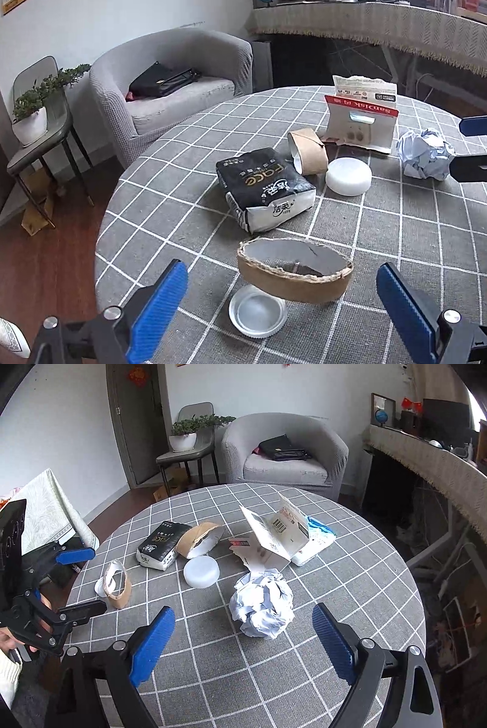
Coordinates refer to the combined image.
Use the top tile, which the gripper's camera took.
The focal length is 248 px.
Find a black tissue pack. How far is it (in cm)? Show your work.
Pixel: (264, 187)
Endpoints: (227, 203), (299, 173)
Apparent size = sqrt((299 - 227)^2 + (203 - 173)^2) = 78 px
Real size: about 5.5 cm
Depth = focal length * real size / apparent size = 248 * 5.5 / 78 = 17.5 cm
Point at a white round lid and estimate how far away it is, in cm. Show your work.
Pixel: (348, 175)
Endpoints: (325, 173), (371, 180)
Apparent size = sqrt((371 - 325)^2 + (180 - 173)^2) = 47 px
Real size: about 3.8 cm
Depth = focal length * real size / apparent size = 248 * 3.8 / 47 = 20.1 cm
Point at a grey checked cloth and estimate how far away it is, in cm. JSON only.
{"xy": [423, 250], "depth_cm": 14.7}
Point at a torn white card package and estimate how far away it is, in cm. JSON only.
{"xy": [360, 121], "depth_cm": 24.9}
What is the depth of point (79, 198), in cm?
104.3
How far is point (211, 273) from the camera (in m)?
0.15
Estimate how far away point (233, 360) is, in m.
0.11
